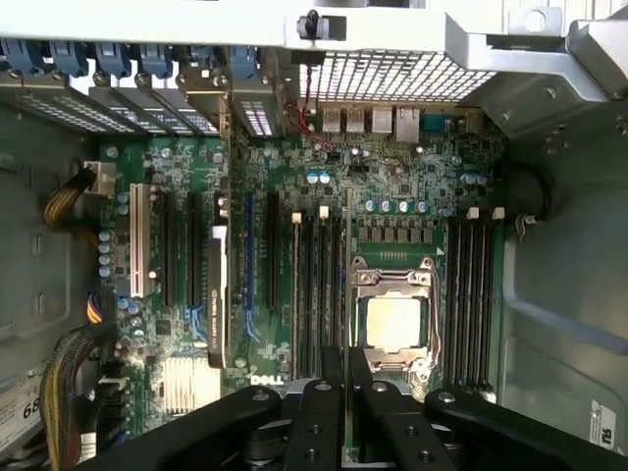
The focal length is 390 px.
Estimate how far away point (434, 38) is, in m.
0.153
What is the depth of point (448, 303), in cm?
31.2
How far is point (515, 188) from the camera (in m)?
0.298
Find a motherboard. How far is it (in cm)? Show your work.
Position in the image: (251, 254)
Opposite edges: (103, 290), (446, 264)
Apparent size = √((446 - 103)² + (290 - 264)²) = 344 px
Actual size ≈ 27.2 cm
Depth = focal length × actual size / apparent size = 390 × 27.2 / 344 = 30.8 cm
